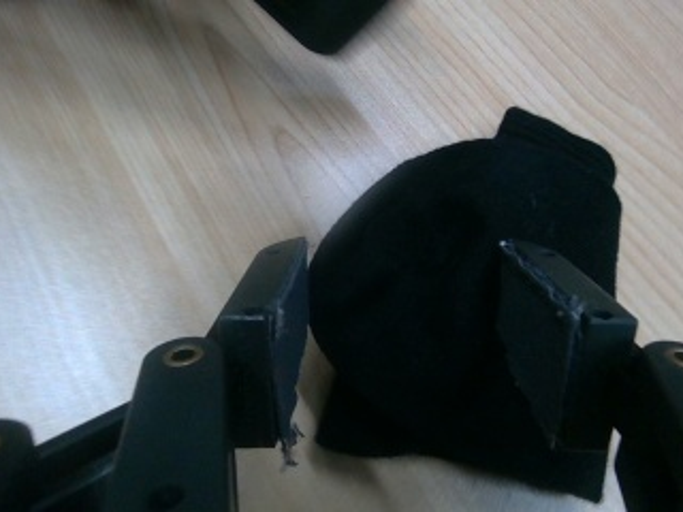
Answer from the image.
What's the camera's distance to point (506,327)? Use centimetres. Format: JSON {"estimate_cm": 8.9}
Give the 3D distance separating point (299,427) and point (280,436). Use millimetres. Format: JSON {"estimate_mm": 42}
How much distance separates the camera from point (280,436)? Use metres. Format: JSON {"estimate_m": 0.075}
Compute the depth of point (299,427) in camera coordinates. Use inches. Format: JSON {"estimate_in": 4.5}
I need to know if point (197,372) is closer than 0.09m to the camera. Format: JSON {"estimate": true}
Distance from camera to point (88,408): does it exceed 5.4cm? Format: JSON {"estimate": true}
